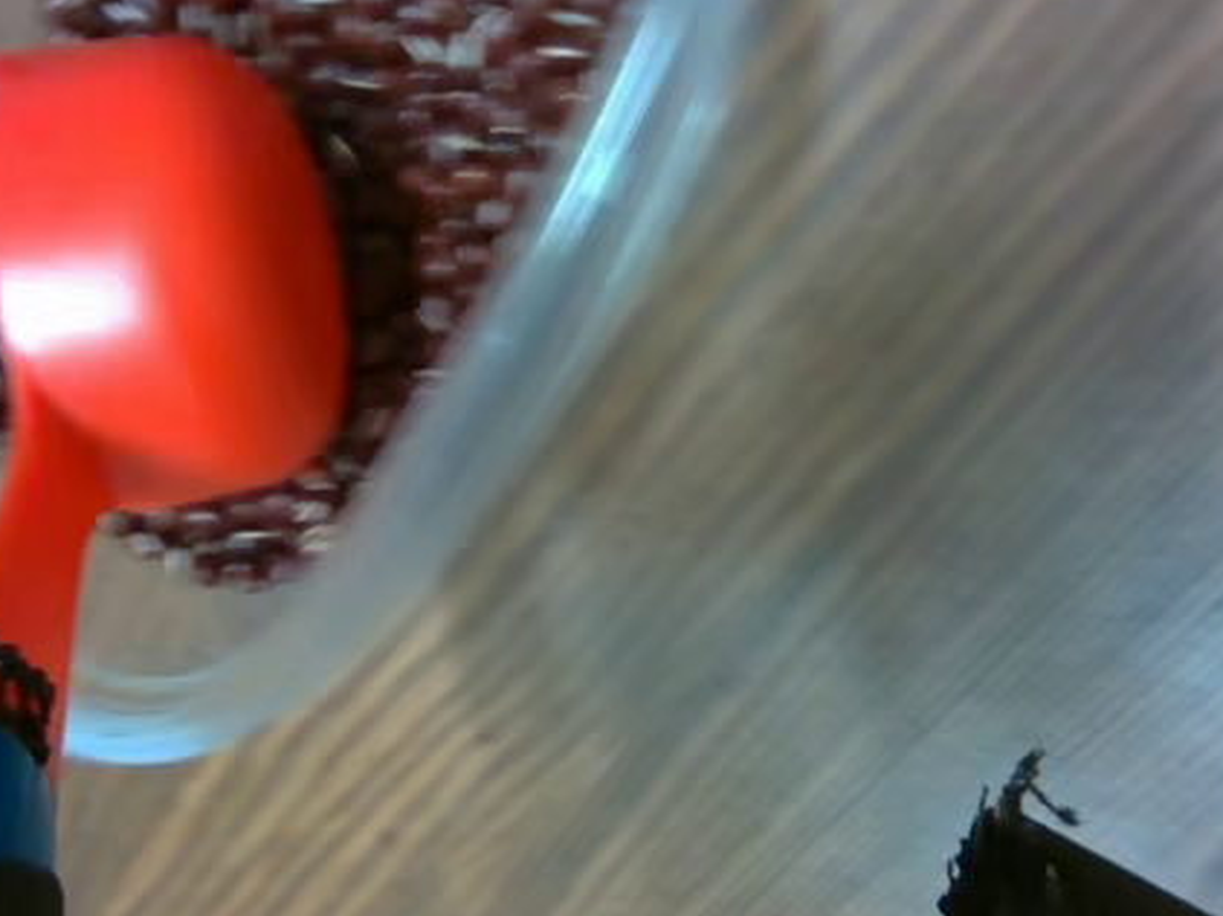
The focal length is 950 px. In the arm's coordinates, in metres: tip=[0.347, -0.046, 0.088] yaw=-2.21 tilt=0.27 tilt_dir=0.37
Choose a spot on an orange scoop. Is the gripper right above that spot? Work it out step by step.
Orange scoop: at (149, 204)
Where the gripper would land: (622, 550)
Gap right in the picture ≈ -0.055 m
Gap up in the picture ≈ 0.064 m
Picture right, in the arm's axes = (cos(yaw), sin(yaw)) = (cos(-2.21), sin(-2.21)) = (-0.597, -0.803)
Picture up, in the arm's axes = (-sin(yaw), cos(yaw)) = (0.803, -0.597)
Move = gap right × picture right + gap up × picture up = -0.055 × (-0.597, -0.803) + 0.064 × (0.803, -0.597) = (0.084, 0.006) m
New position = tip + move = (0.347, -0.046) + (0.084, 0.006) = (0.431, -0.040) m
Length of the move = √(0.084² + 0.006²) = 0.084 m
Lined up (within 0.02 m)? 0.084 ≥ 0.02, so no
